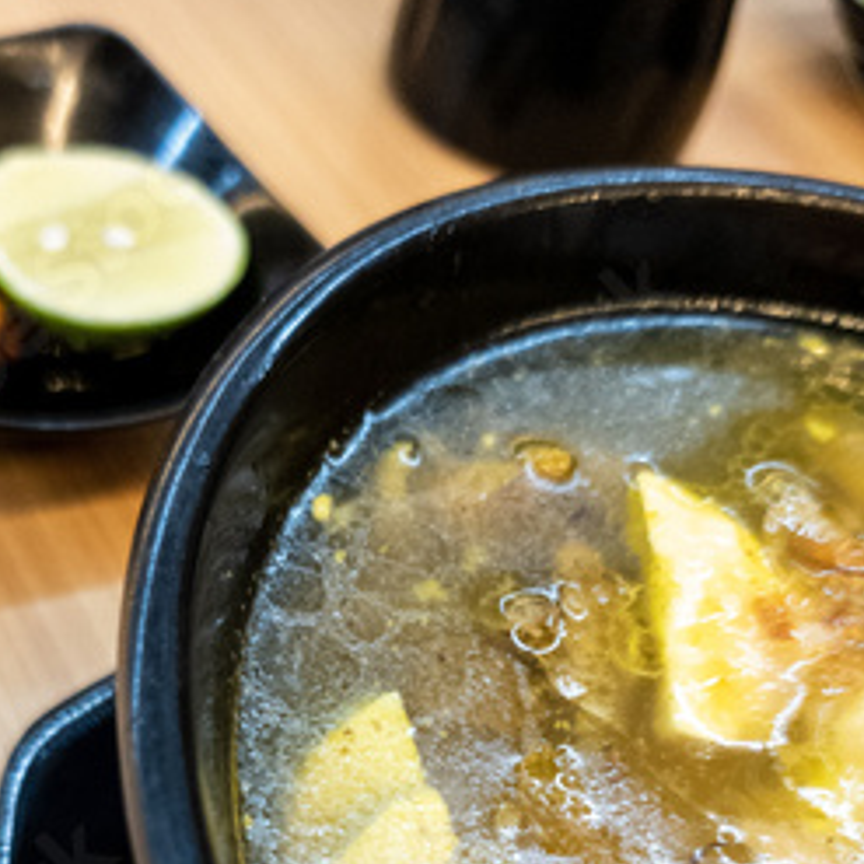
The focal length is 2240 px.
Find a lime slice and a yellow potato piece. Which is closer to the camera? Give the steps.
Lime slice: at (103, 239), depth ≈ 29.7 cm
Yellow potato piece: at (718, 620), depth ≈ 23.7 cm
Comparison: 23.7 < 29.7
Closer to the camera: yellow potato piece
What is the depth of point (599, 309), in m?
0.253
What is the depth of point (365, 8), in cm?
37.6
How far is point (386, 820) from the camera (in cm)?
21.7
